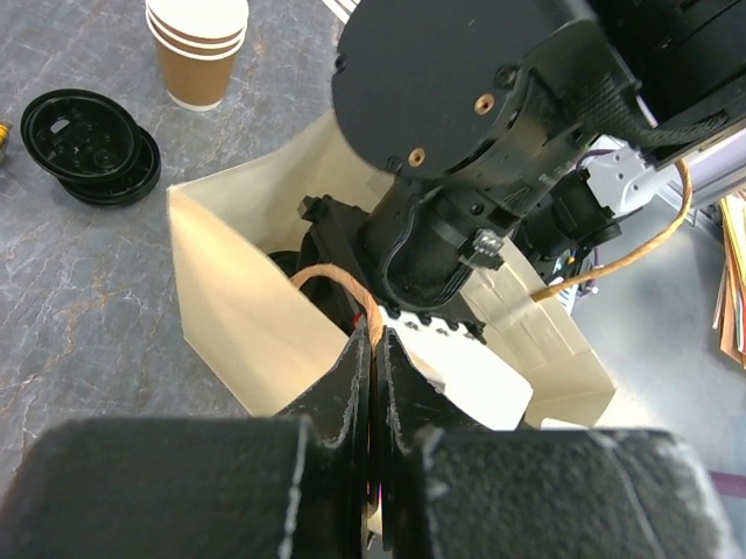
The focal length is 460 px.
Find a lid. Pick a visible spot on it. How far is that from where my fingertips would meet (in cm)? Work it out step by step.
Where the fingertips would meet: at (374, 338), depth ≈ 14.9 cm
Lid: at (198, 18), depth ≈ 40.5 cm
Forward = object depth − fingertip depth = 40.5 − 14.9 = 25.6 cm
Right of the fingertips ≈ -16.0 cm
Down from the fingertips ≈ -25.5 cm
Straight-line distance = √(forward² + right² + down²) = √(25.6² + (-16.0)² + (-25.5)²) = 39.5 cm
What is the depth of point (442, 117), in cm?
13.2
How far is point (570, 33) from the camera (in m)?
0.111
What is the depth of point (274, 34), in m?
0.585
